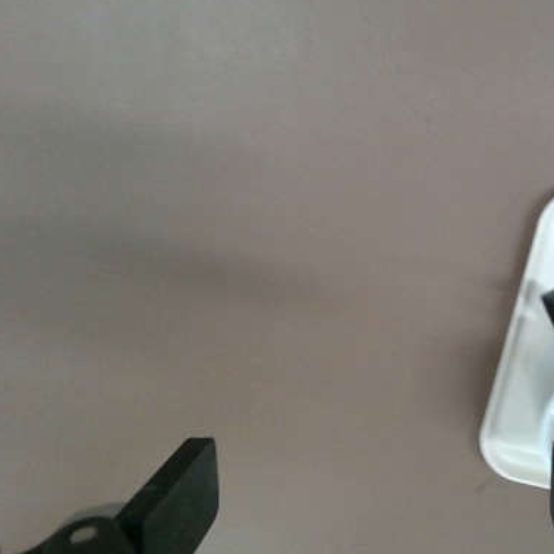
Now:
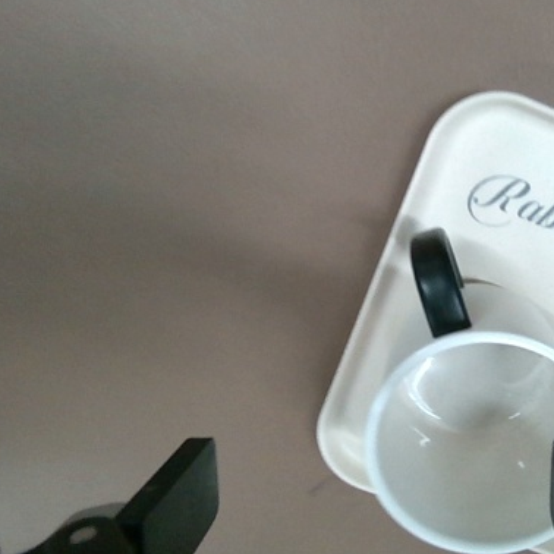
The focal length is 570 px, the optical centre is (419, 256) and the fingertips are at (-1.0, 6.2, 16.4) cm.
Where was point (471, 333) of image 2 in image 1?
out of view
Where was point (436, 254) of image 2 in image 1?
out of view
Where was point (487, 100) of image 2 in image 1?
out of view
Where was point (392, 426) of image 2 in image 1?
[551, 431]
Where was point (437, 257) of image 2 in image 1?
out of view
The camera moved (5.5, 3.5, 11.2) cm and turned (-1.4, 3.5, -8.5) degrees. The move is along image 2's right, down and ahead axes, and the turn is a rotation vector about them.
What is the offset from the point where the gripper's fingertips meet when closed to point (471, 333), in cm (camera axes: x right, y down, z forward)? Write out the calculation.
In image 1: out of view, so can't triangulate
Depth by eye ≈ 21.4 cm
Right of the camera = (x - centre x) · depth / focal length = (471 - 419) · 21.4 / 570 = 2.0 cm
Down from the camera = (y - centre y) · depth / focal length = (333 - 256) · 21.4 / 570 = 2.9 cm
Offset = (right, down, depth) - fingertips = (2.0, 2.9, 21.4) - (-1.0, 6.2, 16.4) = (3.0, -3.3, 5.0) cm
Between the fingers? no
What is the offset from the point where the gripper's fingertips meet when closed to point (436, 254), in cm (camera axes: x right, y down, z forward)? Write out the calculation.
In image 1: out of view, so can't triangulate
Depth by eye ≈ 22.2 cm
Right of the camera = (x - centre x) · depth / focal length = (436 - 419) · 22.2 / 570 = 0.7 cm
Down from the camera = (y - centre y) · depth / focal length = (254 - 256) · 22.2 / 570 = -0.1 cm
Offset = (right, down, depth) - fingertips = (0.7, -0.1, 22.2) - (-1.0, 6.2, 16.4) = (1.7, -6.3, 5.8) cm
Between the fingers? no
